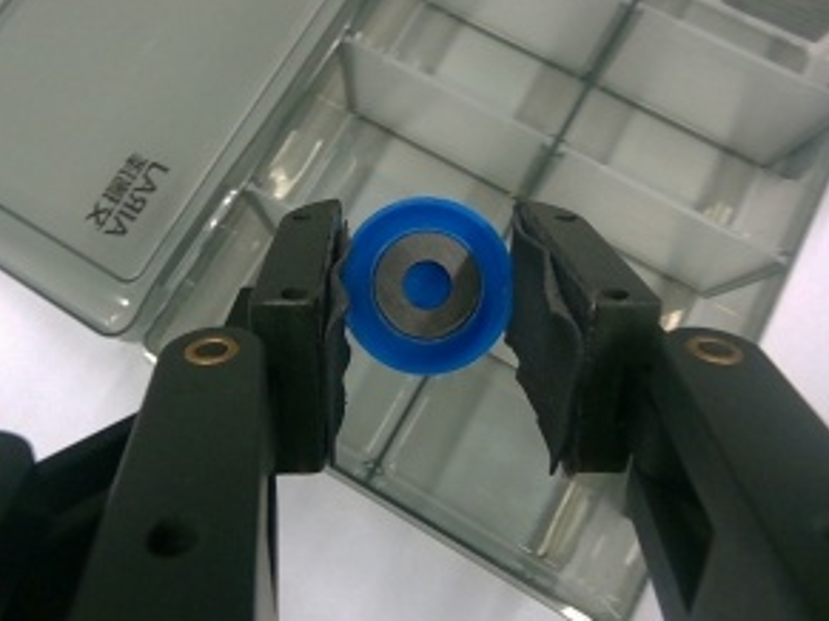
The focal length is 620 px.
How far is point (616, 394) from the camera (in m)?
0.07
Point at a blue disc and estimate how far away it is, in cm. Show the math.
Location: (451, 297)
Opposite edges: (427, 197), (427, 374)
Span in the image = 374 - 197 = 177 px
Real span ≈ 2.7 cm
Distance = focal length * real span / span in the image = 620 * 2.7 / 177 = 9.5 cm
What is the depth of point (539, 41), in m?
0.20
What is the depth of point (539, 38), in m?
0.20
